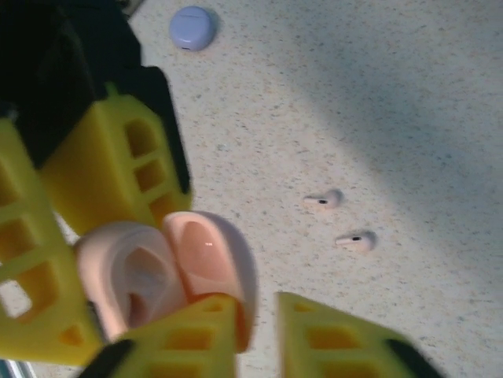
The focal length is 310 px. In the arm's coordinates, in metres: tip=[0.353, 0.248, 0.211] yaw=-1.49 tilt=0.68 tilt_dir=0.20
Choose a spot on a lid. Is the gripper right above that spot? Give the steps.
Lid: pixel (212, 268)
Where the gripper would land: (257, 306)
Offset right in the image ≈ -0.011 m
Offset up in the image ≈ 0.012 m
Image right, in the arm's axes = (cos(yaw), sin(yaw)) = (cos(-1.49), sin(-1.49)) = (0.081, -0.997)
Image up, in the arm's axes = (-sin(yaw), cos(yaw)) = (0.997, 0.081)
Move = offset right × image right + offset up × image up = -0.011 × (0.081, -0.997) + 0.012 × (0.997, 0.081) = (0.011, 0.012) m
Goal = tip + move = (0.353, 0.248) + (0.011, 0.012) = (0.364, 0.260) m
Length of the move = √(0.011² + 0.012²) = 0.016 m
Lined up (within 0.02 m)? 0.016 < 0.02, so yes
